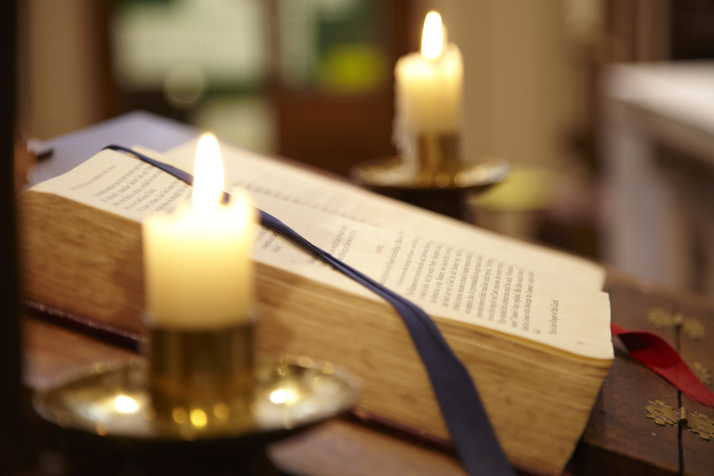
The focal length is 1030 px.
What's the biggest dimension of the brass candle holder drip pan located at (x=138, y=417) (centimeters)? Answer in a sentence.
Measured along its longest side, the brass candle holder drip pan located at (x=138, y=417) is about 13.7 centimeters.
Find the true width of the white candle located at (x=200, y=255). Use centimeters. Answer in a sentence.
The estimated width of the white candle located at (x=200, y=255) is 4.5 centimeters.
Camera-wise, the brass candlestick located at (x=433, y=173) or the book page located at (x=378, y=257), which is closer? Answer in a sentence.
Of the brass candlestick located at (x=433, y=173) and the book page located at (x=378, y=257), nearest the camera position is the book page.
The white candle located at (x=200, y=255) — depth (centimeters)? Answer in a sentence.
The distance from the camera to the white candle located at (x=200, y=255) is 43.2 centimeters.
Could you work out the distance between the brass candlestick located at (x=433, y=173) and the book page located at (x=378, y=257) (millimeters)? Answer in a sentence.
The brass candlestick located at (x=433, y=173) and the book page located at (x=378, y=257) sit about 244 millimeters from each other.
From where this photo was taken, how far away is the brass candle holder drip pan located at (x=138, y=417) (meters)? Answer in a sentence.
The distance from the camera to the brass candle holder drip pan located at (x=138, y=417) is 0.437 meters.
